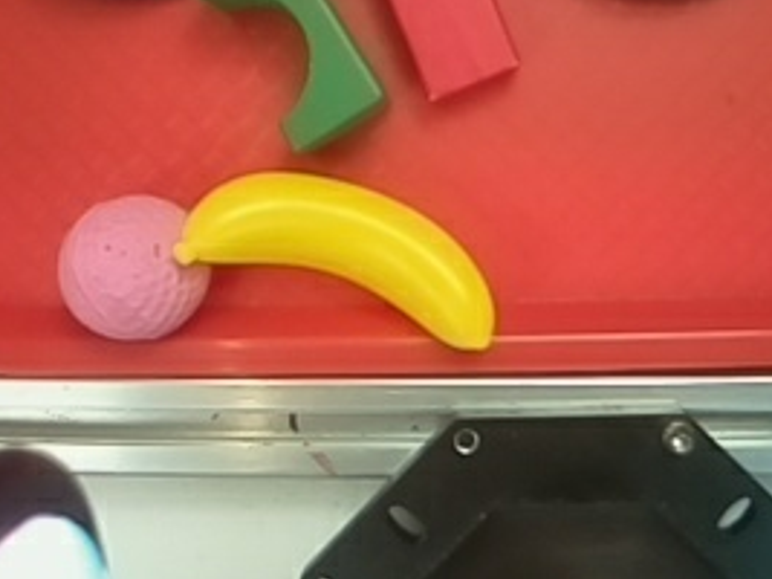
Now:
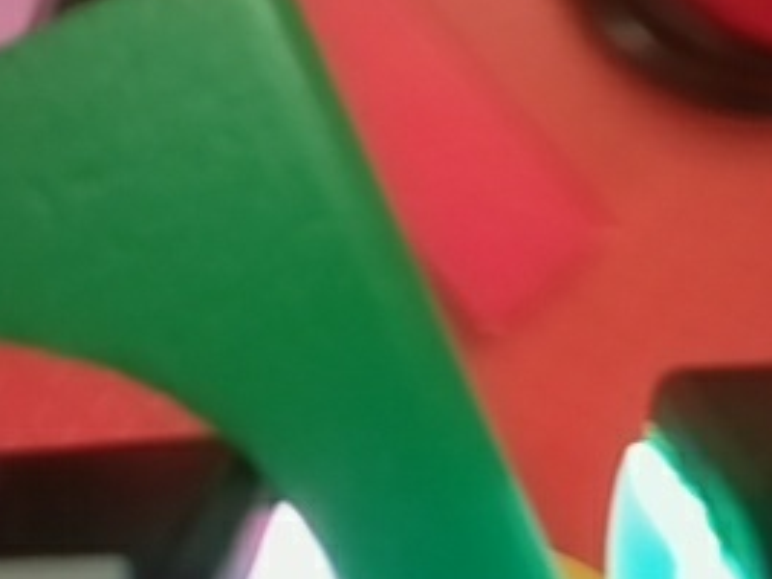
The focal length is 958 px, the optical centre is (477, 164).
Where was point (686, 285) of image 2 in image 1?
[580, 96]
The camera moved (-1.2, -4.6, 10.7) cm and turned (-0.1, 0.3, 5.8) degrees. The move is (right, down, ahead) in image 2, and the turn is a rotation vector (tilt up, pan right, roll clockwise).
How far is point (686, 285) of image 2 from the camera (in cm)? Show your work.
Same point in image 1: (580, 96)
Lens distortion: small
With the camera's turn undone = (580, 96) rotated by (0.1, -0.3, -5.8) degrees = (567, 85)
Disparity in y = 85 − 285 = -200 px
Pixels from centre = 85 − 164 = -79 px
Depth = (focal length × move down − pixels from centre × move ahead) / disparity = (958 × (-4.6) − (-79) × 10.7) / (-200) = (-4406.8 − (-845.3)) / (-200) = -3561.5 / (-200) = 17.8 cm
